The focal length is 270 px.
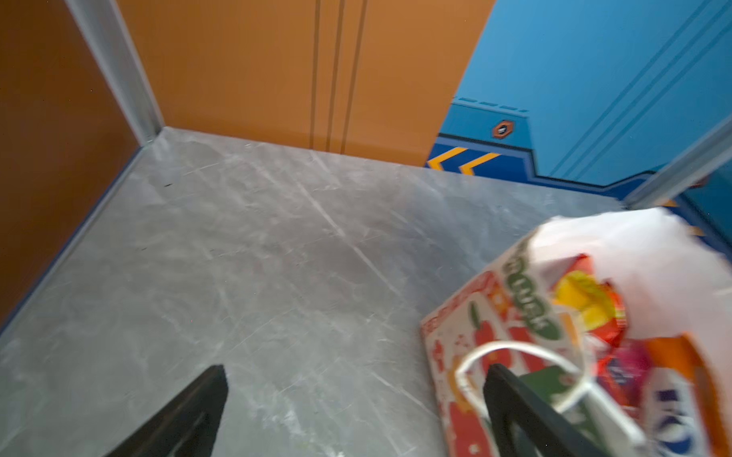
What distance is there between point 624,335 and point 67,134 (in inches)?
28.79

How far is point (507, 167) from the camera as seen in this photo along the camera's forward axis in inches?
26.61

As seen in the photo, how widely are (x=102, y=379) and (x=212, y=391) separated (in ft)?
1.18

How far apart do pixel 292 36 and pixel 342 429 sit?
22.03 inches

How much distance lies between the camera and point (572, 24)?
17.92 inches

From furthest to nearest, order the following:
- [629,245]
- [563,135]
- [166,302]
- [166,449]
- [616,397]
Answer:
1. [563,135]
2. [166,302]
3. [629,245]
4. [616,397]
5. [166,449]

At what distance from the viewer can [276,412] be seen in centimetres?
31.9

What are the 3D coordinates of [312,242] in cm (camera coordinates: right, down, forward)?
(-9.3, 2.2, 46.4)

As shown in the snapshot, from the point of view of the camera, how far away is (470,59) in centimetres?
49.2

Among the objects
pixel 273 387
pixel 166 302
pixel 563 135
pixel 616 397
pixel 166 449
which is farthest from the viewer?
pixel 563 135

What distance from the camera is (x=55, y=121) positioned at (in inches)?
14.73

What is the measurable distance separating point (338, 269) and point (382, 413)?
198mm

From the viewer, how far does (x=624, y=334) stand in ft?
0.79

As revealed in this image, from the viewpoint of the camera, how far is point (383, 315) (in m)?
0.41

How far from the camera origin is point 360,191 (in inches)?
21.91

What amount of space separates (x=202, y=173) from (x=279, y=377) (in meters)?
0.38

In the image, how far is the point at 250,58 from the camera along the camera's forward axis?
1.580 feet

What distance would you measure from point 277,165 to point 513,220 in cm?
52.0

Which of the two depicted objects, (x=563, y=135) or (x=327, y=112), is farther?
(x=563, y=135)

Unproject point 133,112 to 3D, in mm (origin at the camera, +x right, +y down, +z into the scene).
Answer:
(-463, -216, 517)

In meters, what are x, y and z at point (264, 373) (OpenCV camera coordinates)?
(-0.130, 0.172, 0.338)

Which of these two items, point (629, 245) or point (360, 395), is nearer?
point (629, 245)
